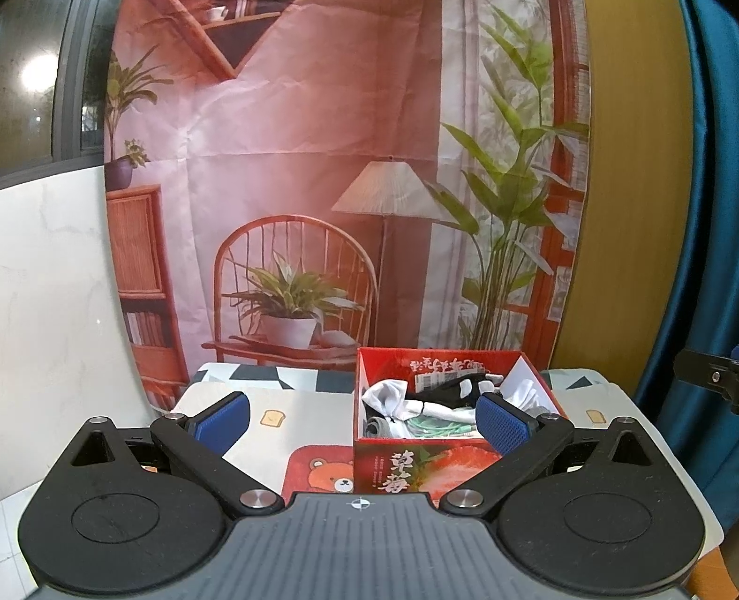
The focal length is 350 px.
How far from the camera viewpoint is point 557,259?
0.793 metres

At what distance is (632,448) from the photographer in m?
0.071

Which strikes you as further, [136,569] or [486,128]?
[486,128]

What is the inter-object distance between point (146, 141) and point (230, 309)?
49.7 centimetres

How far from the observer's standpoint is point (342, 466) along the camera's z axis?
0.502 m

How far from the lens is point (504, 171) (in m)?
0.721

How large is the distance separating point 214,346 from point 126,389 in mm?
504

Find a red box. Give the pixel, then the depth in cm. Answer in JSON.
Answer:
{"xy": [414, 474], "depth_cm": 41.5}

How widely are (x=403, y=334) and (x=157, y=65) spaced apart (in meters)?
0.953

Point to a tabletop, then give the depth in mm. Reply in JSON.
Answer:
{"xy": [292, 408], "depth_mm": 629}

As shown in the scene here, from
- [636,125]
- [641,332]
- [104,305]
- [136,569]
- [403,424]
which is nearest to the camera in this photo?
[136,569]

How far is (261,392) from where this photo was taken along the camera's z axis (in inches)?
26.36

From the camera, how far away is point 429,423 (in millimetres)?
486

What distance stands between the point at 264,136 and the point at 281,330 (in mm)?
474

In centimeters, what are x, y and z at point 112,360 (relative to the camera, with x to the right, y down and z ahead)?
(-88.3, 20.2, 96.0)

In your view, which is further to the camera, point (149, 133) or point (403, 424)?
point (149, 133)

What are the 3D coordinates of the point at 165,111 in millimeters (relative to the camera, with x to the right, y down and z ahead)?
(-490, -463, 655)

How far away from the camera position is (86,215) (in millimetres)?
808

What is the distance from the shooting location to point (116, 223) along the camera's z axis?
75.0cm
